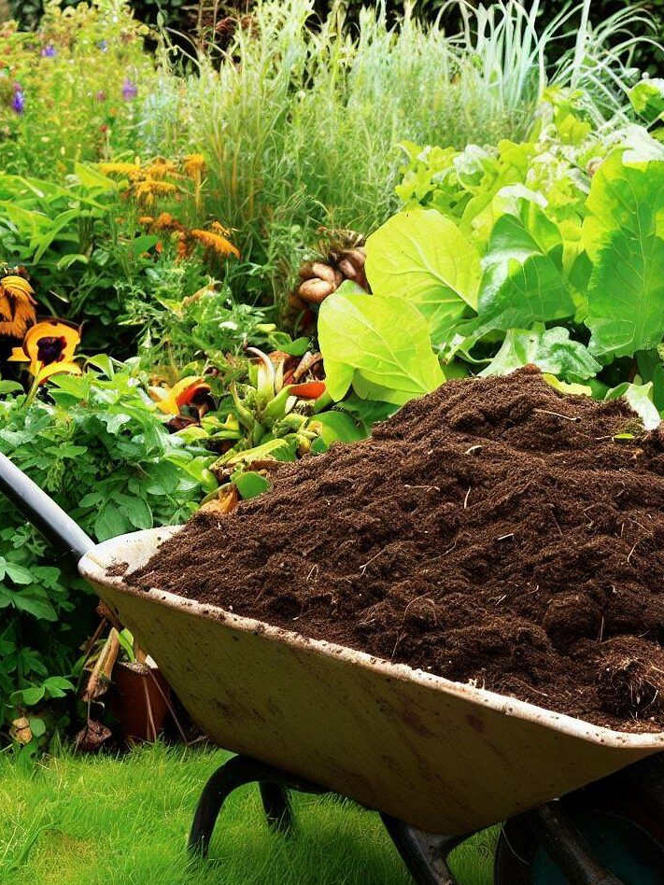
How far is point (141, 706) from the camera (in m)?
2.561
